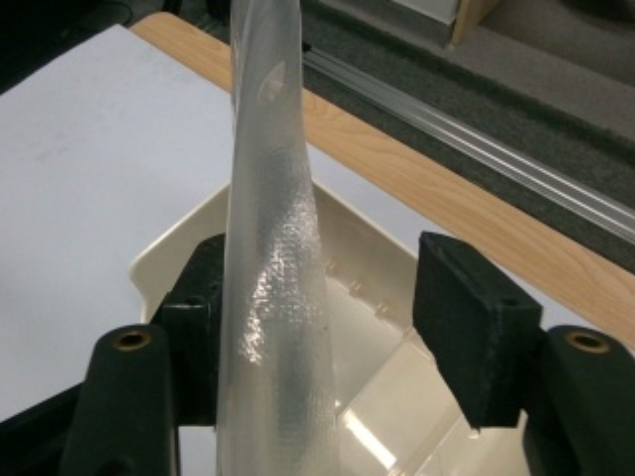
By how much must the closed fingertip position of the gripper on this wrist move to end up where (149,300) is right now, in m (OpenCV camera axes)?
(-0.112, 0.034, 0.163)

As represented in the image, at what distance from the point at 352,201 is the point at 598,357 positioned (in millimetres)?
315

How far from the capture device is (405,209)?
371 mm

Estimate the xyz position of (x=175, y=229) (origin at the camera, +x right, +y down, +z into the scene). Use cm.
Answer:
(-8.7, -0.6, 26.0)

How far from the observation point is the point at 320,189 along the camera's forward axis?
0.893 ft

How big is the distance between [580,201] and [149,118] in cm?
103.2

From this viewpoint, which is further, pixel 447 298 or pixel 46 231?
pixel 46 231

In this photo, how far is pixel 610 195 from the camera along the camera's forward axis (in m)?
1.083

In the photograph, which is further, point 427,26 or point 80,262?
point 427,26

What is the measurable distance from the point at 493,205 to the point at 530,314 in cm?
34.7

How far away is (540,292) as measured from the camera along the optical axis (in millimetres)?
332

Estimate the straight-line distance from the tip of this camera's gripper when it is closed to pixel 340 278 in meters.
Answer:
0.221

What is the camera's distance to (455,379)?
84mm

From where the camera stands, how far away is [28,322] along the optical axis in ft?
1.078

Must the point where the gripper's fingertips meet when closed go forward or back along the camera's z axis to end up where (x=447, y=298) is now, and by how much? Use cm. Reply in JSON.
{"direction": "back", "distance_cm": 2.7}

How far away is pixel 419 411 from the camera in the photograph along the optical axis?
289mm

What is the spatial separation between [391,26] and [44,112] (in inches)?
49.24

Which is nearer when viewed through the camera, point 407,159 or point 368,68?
point 407,159

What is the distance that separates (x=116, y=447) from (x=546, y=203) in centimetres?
120.0

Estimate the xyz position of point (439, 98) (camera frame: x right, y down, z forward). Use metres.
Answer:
(0.351, -0.404, 1.263)

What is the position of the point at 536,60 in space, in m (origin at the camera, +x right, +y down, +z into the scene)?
(0.653, -0.531, 1.316)

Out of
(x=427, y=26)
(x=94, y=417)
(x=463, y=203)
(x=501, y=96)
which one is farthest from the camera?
(x=427, y=26)

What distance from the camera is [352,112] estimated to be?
124.9cm

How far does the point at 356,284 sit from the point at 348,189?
0.096 meters

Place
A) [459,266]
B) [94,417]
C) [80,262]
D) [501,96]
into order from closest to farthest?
1. [94,417]
2. [459,266]
3. [80,262]
4. [501,96]

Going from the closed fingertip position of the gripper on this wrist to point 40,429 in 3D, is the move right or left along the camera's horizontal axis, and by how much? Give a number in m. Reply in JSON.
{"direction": "left", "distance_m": 0.042}

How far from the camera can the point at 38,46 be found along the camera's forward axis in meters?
1.347
